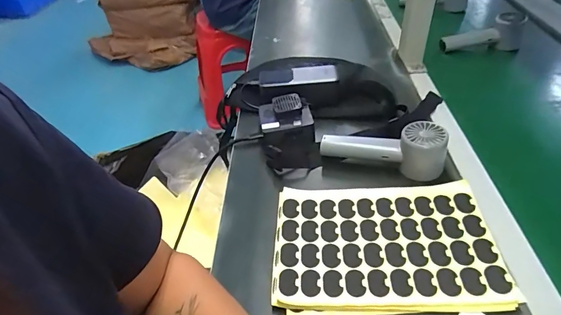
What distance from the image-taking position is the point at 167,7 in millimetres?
2389

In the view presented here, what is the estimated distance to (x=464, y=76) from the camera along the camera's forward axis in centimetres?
76.6

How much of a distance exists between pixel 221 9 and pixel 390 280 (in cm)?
148.0

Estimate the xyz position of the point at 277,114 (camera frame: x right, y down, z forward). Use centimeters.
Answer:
(-0.4, -6.4, 55.4)

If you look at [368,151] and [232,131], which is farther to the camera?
[232,131]

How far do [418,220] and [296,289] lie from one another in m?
0.16

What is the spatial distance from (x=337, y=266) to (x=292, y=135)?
0.22m

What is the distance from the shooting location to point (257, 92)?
62.8 cm

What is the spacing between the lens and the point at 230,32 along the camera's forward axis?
1.64 metres

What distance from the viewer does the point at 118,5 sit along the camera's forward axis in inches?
97.15

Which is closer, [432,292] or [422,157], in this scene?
[432,292]

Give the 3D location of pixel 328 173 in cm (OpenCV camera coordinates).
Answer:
(6.7, 2.2, 52.1)

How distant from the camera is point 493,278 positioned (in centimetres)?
35.3

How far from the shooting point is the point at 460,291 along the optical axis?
349 millimetres

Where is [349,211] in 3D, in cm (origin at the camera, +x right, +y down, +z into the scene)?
(8.1, 6.4, 43.9)

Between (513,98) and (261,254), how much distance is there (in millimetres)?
608

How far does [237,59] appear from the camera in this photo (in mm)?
1766

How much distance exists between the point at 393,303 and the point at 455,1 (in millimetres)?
805

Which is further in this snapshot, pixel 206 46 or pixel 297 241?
pixel 206 46

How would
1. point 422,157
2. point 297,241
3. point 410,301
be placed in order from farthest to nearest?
1. point 422,157
2. point 297,241
3. point 410,301

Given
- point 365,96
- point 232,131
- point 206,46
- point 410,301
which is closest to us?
point 410,301

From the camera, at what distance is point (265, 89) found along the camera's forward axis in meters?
0.61

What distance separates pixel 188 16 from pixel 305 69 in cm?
201.8
